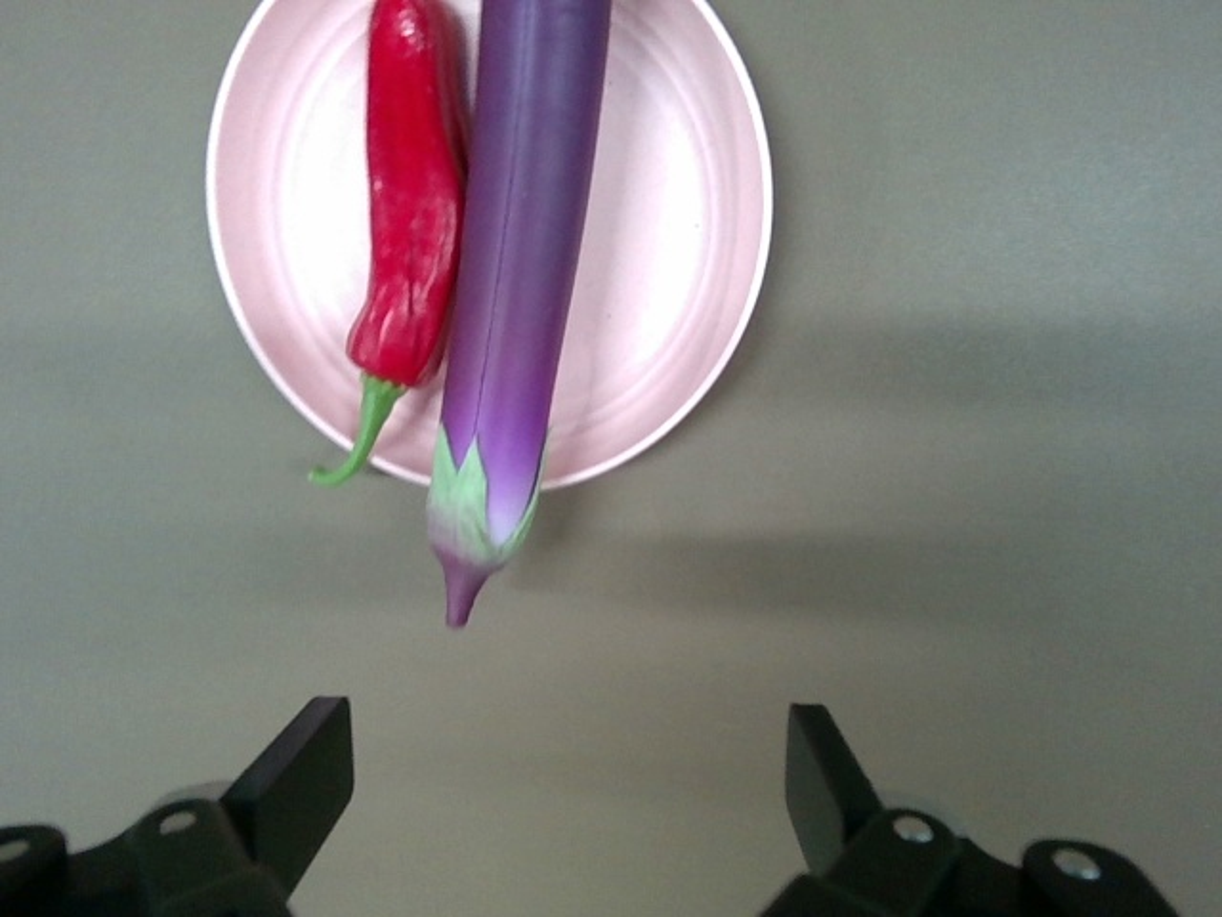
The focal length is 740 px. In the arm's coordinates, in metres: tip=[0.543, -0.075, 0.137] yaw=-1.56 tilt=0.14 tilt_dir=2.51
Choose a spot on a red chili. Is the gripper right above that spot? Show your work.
Red chili: at (413, 109)
Going straight down, the gripper lands at: (621, 547)
Error right in the picture ≈ -0.061 m
Error up in the picture ≈ 0.161 m
Picture right, in the arm's axes = (cos(yaw), sin(yaw)) = (cos(-1.56), sin(-1.56)) = (0.011, -1.000)
Picture up, in the arm's axes = (-sin(yaw), cos(yaw)) = (1.000, 0.011)
Move = error right × picture right + error up × picture up = -0.061 × (0.011, -1.000) + 0.161 × (1.000, 0.011) = (0.160, 0.063) m
Goal = tip + move = (0.543, -0.075) + (0.160, 0.063) = (0.703, -0.012) m
Distance to move = √(0.160² + 0.063²) = 0.172 m
Lined up (within 0.02 m)? 0.172 ≥ 0.02, so no
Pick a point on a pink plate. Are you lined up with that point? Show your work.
Pink plate: at (680, 205)
Going straight down, the gripper lands at: (621, 547)
Error right in the picture ≈ 0.023 m
Error up in the picture ≈ 0.134 m
Picture right, in the arm's axes = (cos(yaw), sin(yaw)) = (cos(-1.56), sin(-1.56)) = (0.011, -1.000)
Picture up, in the arm's axes = (-sin(yaw), cos(yaw)) = (1.000, 0.011)
Move = error right × picture right + error up × picture up = 0.023 × (0.011, -1.000) + 0.134 × (1.000, 0.011) = (0.134, -0.022) m
Goal = tip + move = (0.543, -0.075) + (0.134, -0.022) = (0.677, -0.097) m
Distance to move = √(0.134² + (-0.022)²) = 0.136 m
Lined up (within 0.02 m)? 0.136 ≥ 0.02, so no
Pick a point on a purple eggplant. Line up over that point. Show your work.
Purple eggplant: at (541, 75)
Going straight down, the gripper lands at: (621, 547)
Error right in the picture ≈ -0.016 m
Error up in the picture ≈ 0.163 m
Picture right, in the arm's axes = (cos(yaw), sin(yaw)) = (cos(-1.56), sin(-1.56)) = (0.011, -1.000)
Picture up, in the arm's axes = (-sin(yaw), cos(yaw)) = (1.000, 0.011)
Move = error right × picture right + error up × picture up = -0.016 × (0.011, -1.000) + 0.163 × (1.000, 0.011) = (0.163, 0.018) m
Goal = tip + move = (0.543, -0.075) + (0.163, 0.018) = (0.706, -0.057) m
Distance to move = √(0.163² + 0.018²) = 0.164 m
Lined up before moving (within 0.02 m)? 0.164 ≥ 0.02, so no
